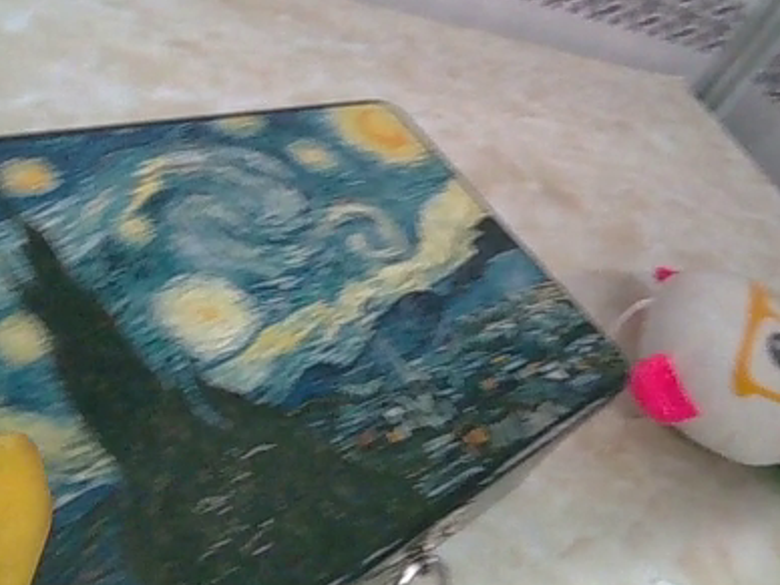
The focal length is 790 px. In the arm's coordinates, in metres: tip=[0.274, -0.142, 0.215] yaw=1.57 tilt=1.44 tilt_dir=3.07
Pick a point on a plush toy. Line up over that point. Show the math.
Plush toy: pixel (752, 380)
Where the gripper would land: below the picture
Gap right in the picture: about 0.244 m
Gap up in the picture: about 0.217 m
Picture right, in the arm's axes = (cos(yaw), sin(yaw)) = (cos(1.57), sin(1.57)) = (0.001, 1.000)
Picture up, in the arm's axes = (-sin(yaw), cos(yaw)) = (-1.000, 0.001)
Move = gap right * picture right + gap up * picture up = 0.244 * (0.001, 1.000) + 0.217 * (-1.000, 0.001) = (-0.217, 0.244) m
Goal = tip + move = (0.274, -0.142) + (-0.217, 0.244) = (0.057, 0.102) m
Distance to move = sqrt((-0.217)^2 + 0.244^2) = 0.327 m
Lined up to begin with (within 0.02 m)? 0.327 >= 0.02, so no
